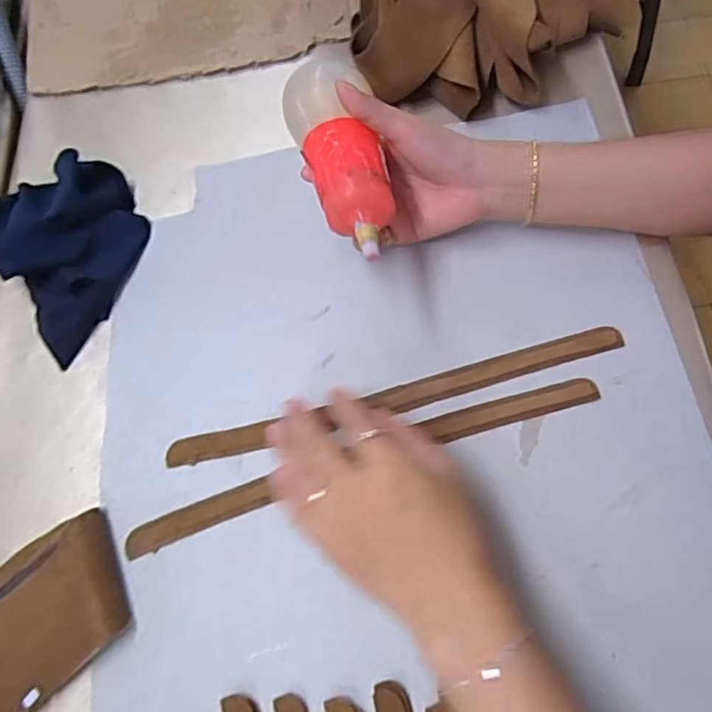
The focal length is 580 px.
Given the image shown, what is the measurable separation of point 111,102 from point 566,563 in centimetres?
52.8

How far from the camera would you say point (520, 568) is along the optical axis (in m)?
0.368

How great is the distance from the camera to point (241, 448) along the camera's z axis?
42.5 cm

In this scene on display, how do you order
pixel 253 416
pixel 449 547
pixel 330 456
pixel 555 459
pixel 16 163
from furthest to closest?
pixel 16 163
pixel 253 416
pixel 555 459
pixel 330 456
pixel 449 547

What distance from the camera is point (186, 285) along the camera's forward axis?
47.7 centimetres

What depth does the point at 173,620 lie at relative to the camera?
406mm

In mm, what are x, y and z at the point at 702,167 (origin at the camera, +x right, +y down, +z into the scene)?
(237, -128, 351)

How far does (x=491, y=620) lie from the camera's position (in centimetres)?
29.7

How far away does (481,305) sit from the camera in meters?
0.426

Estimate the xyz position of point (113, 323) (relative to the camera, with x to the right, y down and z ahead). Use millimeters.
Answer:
(-175, -29, 478)

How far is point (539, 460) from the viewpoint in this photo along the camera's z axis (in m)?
0.384

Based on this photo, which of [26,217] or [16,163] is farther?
[16,163]

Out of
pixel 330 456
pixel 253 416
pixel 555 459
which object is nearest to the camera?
pixel 330 456

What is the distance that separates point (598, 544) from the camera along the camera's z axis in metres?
0.362

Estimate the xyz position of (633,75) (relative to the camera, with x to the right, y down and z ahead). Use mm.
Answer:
(670, -676, 1241)

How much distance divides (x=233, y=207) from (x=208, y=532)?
9.55 inches

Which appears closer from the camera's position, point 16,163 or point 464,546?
point 464,546

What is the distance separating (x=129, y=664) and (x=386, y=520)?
0.639 feet

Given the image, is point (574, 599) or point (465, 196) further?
point (465, 196)

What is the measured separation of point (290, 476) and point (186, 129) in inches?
13.23

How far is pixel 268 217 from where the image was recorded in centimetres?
47.6

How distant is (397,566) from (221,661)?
5.71 inches

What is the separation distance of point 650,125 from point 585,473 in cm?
117.3
